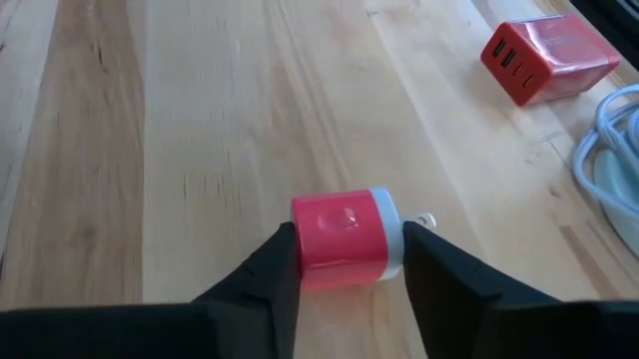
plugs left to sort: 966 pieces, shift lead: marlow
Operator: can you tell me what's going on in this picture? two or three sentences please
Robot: two black gripper fingers are around a pinkish-red rounded thing with a white end, above a wooden surface. off to the upper right there's a glossy red block with slots in it, and a pale coiled cord sits below that at the right edge. part of something black pokes in at the top right corner.
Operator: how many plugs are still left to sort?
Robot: there are 966 pieces left to sort.
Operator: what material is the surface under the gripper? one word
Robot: wood
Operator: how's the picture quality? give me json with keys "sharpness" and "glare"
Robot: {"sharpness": "a bit soft", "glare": "some shiny highlights on the glossy things"}
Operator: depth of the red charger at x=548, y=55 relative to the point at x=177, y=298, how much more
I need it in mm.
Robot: around 63mm
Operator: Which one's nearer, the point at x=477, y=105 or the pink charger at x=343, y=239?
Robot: the pink charger at x=343, y=239
